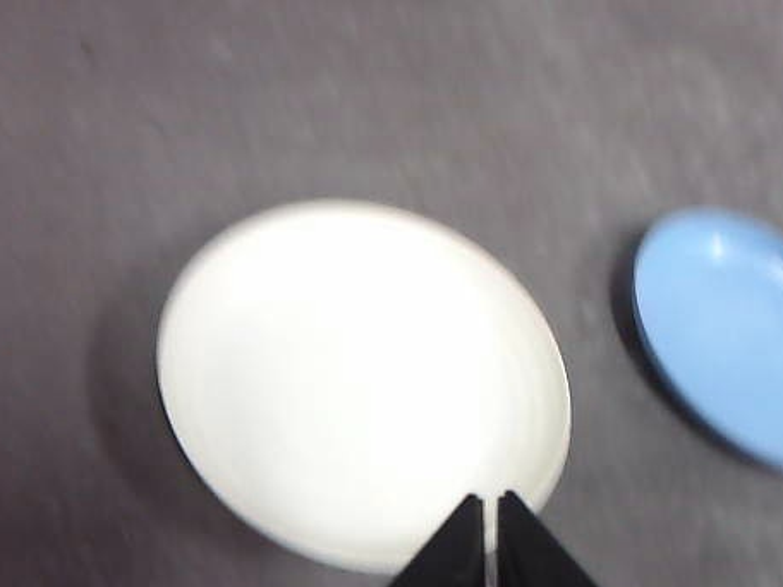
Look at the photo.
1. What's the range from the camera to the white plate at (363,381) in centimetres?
39.5 centimetres.
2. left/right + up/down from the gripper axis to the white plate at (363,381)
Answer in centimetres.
6.6 centimetres to the left, 9.2 centimetres down.
